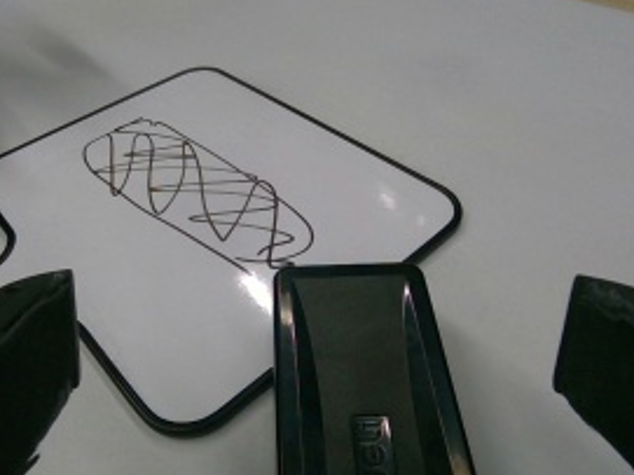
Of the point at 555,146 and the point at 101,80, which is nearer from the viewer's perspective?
the point at 555,146

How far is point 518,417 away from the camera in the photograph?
0.167m

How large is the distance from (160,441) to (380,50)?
282 mm

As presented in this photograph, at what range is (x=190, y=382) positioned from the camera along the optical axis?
0.170 metres

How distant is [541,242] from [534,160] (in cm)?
5.7

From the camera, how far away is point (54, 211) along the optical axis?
0.232 m

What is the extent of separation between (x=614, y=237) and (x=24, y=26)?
1.437 ft

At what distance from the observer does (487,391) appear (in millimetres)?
173

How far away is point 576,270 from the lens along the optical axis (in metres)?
0.211

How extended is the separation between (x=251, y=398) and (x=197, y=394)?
1.8 cm

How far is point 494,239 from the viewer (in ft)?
0.728

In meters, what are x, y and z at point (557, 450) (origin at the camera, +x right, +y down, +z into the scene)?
(0.072, 0.065, 0.160)

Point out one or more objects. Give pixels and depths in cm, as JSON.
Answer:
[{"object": "eraser", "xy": [370, 401], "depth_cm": 13.8}]

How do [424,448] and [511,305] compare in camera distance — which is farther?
[511,305]

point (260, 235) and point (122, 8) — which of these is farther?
point (122, 8)

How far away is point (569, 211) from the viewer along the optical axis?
0.768ft

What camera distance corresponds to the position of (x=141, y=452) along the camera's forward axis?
0.508 feet

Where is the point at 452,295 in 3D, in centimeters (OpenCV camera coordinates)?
(5.1, 2.3, 20.1)
